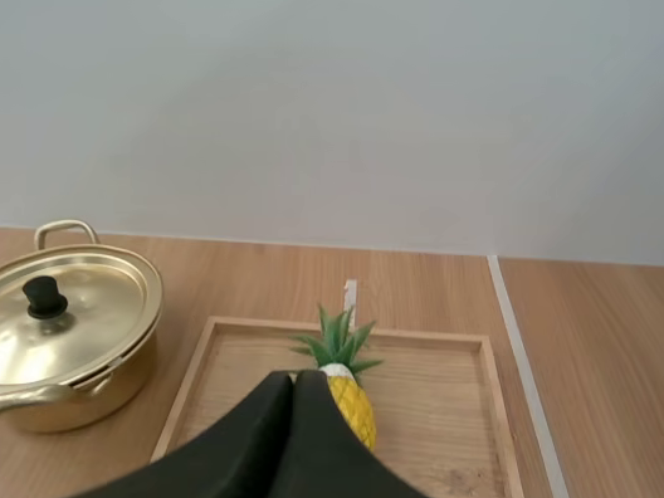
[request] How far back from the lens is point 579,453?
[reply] roughly 14.6 inches
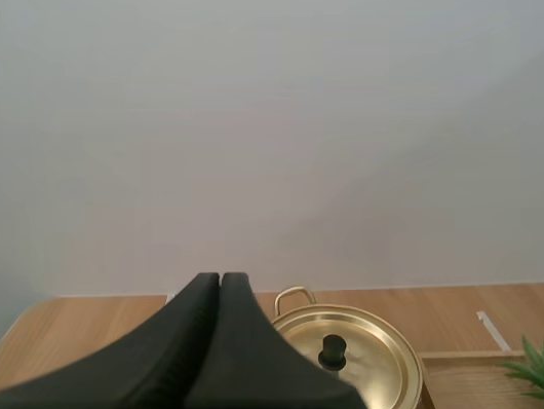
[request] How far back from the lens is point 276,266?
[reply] roughly 23.6 inches
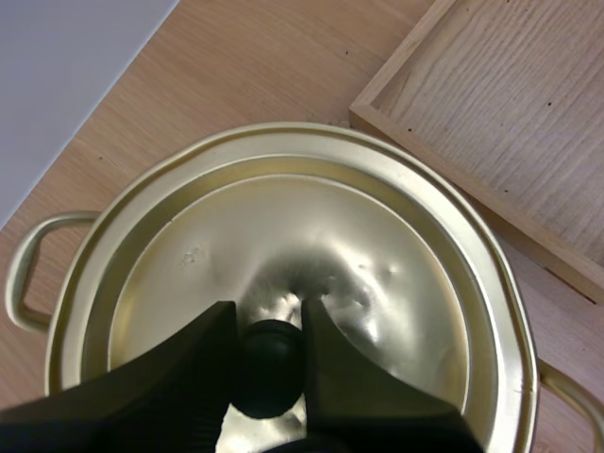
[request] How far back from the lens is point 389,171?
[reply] roughly 5.2 inches
